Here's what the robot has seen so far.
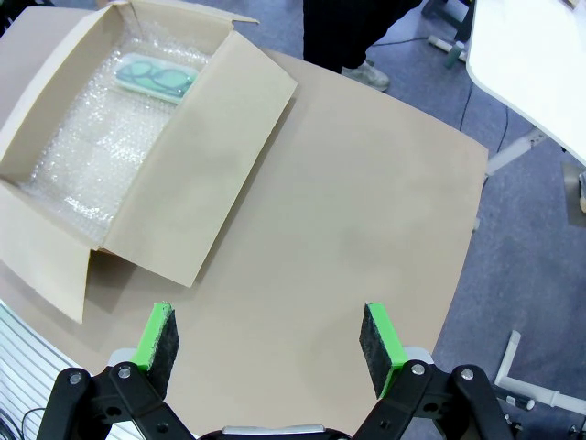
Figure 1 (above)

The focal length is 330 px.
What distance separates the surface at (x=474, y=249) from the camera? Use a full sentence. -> The surface at (x=474, y=249) has a depth from the camera of 1.406 meters.
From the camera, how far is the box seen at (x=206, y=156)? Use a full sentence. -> The z-distance from the camera to the box seen at (x=206, y=156) is 0.406 meters.
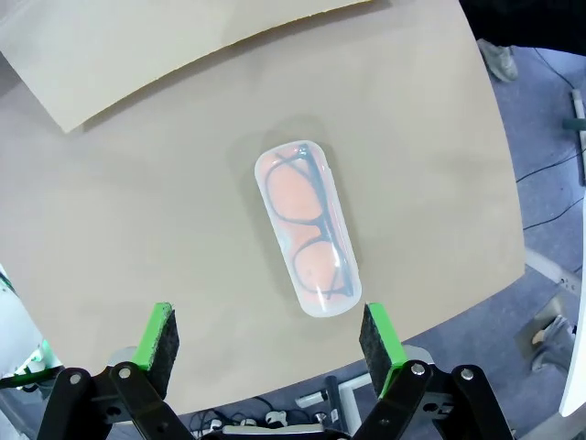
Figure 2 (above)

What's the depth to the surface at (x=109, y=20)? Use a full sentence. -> By my estimate, the surface at (x=109, y=20) is 0.187 meters from the camera.
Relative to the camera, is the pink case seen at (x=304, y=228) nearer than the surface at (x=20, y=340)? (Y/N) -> Y
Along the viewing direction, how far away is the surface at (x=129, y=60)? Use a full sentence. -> By my estimate, the surface at (x=129, y=60) is 0.220 meters from the camera.
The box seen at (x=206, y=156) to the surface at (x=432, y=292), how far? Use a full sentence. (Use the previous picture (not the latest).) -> The segment joining the box seen at (x=206, y=156) and the surface at (x=432, y=292) has a length of 0.368 meters.
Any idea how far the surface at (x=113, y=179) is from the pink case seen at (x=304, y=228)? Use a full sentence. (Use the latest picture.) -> The segment joining the surface at (x=113, y=179) and the pink case seen at (x=304, y=228) has a length of 0.191 meters.
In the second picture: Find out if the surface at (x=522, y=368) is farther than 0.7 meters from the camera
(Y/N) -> Y
